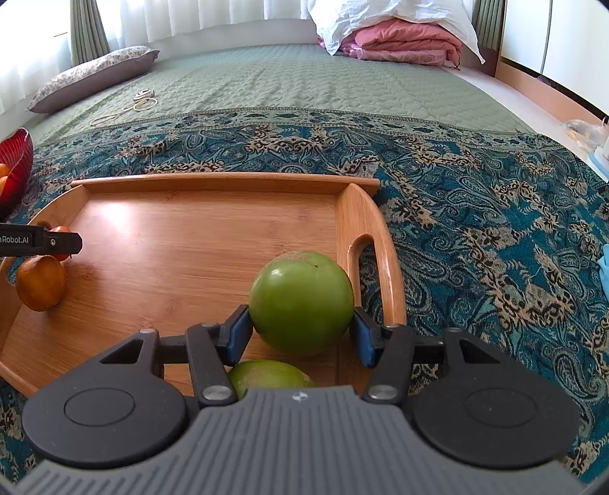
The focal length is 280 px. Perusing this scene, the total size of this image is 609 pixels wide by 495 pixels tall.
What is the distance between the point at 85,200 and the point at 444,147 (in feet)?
1.639

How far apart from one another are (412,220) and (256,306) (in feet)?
0.600

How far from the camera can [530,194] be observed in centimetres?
29.9

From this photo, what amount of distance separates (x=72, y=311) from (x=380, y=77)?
849 millimetres

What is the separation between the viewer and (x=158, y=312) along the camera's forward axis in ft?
0.596

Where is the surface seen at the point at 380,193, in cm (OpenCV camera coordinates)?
(7.7, -4.8, 26.7)

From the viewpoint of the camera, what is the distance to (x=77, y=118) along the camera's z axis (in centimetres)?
57.5

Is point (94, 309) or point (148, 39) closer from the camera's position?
point (94, 309)

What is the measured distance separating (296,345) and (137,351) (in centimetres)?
6.5

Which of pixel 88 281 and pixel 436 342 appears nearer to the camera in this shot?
pixel 436 342

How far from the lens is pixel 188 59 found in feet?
3.526

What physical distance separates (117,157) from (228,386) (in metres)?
0.437

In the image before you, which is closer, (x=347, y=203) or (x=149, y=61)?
(x=347, y=203)

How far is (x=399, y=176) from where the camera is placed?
316mm

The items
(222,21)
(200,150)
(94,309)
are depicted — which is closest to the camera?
(94,309)

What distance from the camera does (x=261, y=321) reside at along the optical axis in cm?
11.8

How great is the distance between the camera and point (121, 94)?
732 mm

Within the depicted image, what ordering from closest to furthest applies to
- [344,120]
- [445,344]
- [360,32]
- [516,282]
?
[445,344] < [516,282] < [344,120] < [360,32]

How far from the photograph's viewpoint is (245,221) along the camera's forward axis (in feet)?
0.810

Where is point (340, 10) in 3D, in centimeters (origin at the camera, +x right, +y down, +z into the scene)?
(15.8, -92.8, 84.6)

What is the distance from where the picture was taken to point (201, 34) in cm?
114.4

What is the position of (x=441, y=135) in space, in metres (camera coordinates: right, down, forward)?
(0.231, -0.175, 0.402)

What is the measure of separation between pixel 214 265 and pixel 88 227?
0.558 feet
